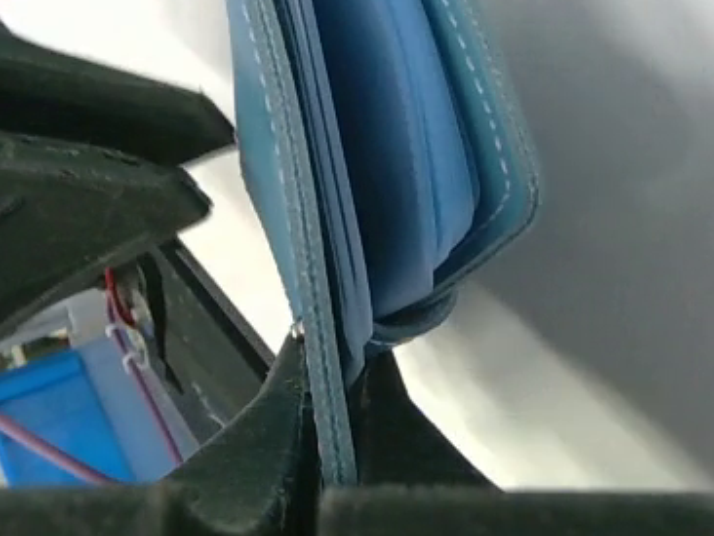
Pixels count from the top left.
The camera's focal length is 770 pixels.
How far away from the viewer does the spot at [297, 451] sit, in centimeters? Somewhere near 9.0 cm.
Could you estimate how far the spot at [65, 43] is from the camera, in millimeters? About 445 mm.
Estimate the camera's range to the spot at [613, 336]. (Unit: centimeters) The camera is 13.9 cm from the spot at [613, 336].
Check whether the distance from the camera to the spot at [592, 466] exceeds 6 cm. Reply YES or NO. YES.
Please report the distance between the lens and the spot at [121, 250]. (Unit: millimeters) Roughly 167 mm.
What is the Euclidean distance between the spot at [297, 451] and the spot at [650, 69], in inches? My estimate is 3.0 in.
